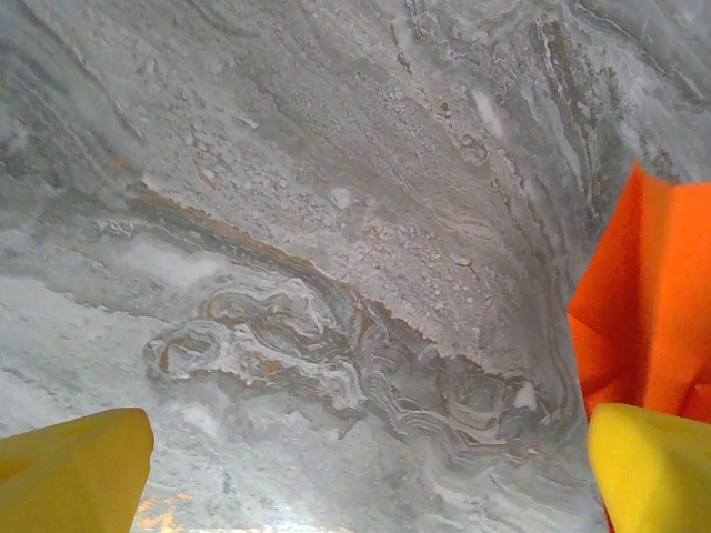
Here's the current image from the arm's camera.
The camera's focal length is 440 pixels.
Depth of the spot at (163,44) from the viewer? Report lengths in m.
0.170 metres
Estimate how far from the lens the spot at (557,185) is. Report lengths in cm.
29.3 centimetres
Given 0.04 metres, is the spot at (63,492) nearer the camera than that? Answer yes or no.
no
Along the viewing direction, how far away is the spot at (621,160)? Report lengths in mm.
331 millimetres
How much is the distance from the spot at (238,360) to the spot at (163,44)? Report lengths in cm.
13.1 centimetres
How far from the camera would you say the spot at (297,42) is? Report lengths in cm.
19.8 centimetres
